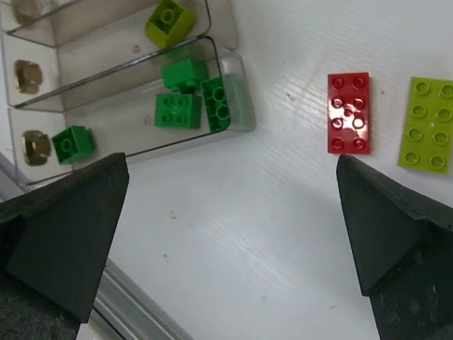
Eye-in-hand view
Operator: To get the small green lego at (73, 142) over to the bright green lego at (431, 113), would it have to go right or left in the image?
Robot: Right
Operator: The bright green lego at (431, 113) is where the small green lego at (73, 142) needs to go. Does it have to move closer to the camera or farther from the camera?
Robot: Closer
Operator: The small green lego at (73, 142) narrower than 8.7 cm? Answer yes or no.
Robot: Yes
